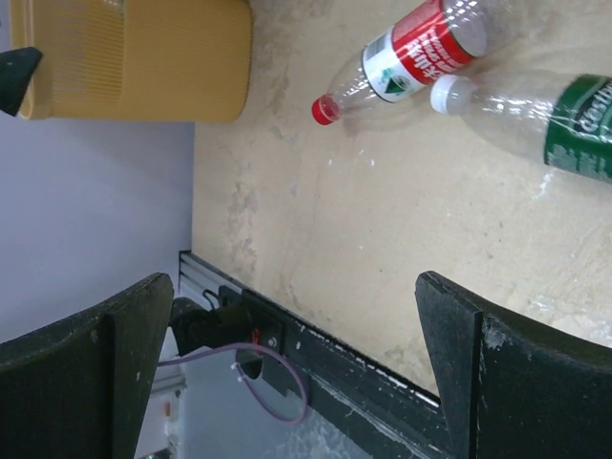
Prompt: Would a person facing the camera need to reach to their right to get the green-label bottle seen at (593, 119)?
Response: no

Prompt: If the red-label bottle seen at (405, 53) and the green-label bottle seen at (593, 119) swapped places, would the red-label bottle seen at (405, 53) end up farther right in the picture?
Response: yes

Prompt: If the black rail seen at (344, 359) were slid right in the camera's view with the gripper held still, would the two get closer?
Response: no

Prompt: If the image were displayed upside down on a monitor, which of the black rail seen at (344, 359) or the red-label bottle seen at (405, 53) would a viewer see further down the screen?
Response: the red-label bottle

